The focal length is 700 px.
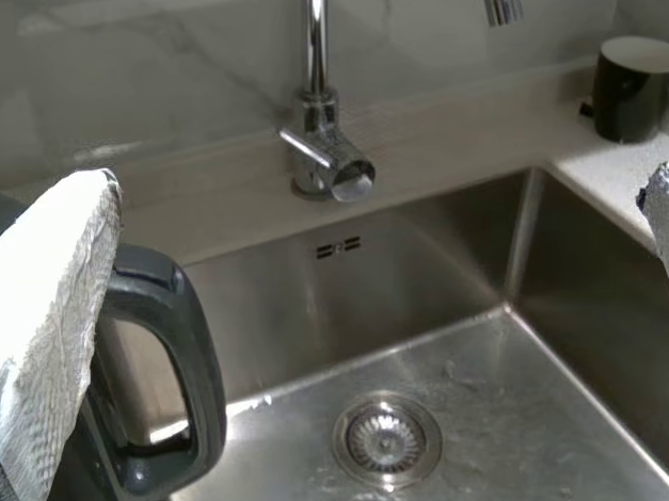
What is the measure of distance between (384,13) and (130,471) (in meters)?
0.516

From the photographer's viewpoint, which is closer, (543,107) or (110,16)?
(110,16)

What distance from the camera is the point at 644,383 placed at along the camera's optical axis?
0.712 m

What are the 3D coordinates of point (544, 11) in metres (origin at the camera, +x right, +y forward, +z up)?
(0.241, 0.791, 0.276)

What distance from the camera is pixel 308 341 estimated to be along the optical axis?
765 millimetres

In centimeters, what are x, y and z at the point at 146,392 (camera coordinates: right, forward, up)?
(-18.3, 67.4, -13.8)

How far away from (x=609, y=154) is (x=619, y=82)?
0.259 feet

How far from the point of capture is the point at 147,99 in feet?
2.076

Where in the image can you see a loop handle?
[178, 365]

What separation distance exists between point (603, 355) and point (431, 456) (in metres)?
0.218

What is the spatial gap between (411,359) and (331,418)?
12.6 cm

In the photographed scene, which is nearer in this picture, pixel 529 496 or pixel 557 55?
pixel 529 496

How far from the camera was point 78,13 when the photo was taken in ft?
1.834

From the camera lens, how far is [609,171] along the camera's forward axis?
749 millimetres

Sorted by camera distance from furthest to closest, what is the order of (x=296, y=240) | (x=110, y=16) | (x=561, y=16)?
(x=561, y=16)
(x=296, y=240)
(x=110, y=16)

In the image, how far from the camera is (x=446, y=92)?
31.31 inches

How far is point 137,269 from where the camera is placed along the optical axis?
0.284 m

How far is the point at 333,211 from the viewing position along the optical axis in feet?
2.291
